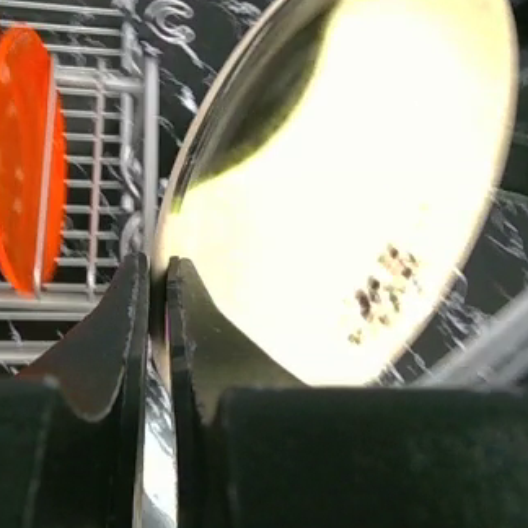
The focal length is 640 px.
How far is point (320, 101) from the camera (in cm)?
18.4
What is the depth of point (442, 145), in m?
0.216
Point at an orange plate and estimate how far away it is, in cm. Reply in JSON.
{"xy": [17, 87], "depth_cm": 32.4}
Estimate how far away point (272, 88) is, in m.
0.163
